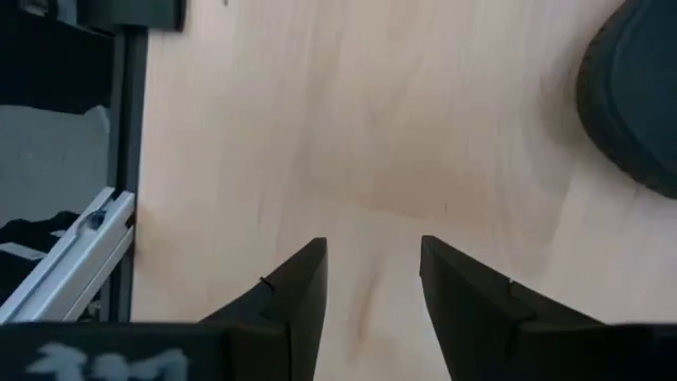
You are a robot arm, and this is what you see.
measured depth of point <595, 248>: 128 millimetres
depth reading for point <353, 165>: 147 millimetres
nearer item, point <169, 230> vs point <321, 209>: point <321, 209>
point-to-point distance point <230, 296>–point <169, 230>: 47 millimetres
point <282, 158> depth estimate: 155 millimetres
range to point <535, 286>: 136 millimetres
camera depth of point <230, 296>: 176 millimetres
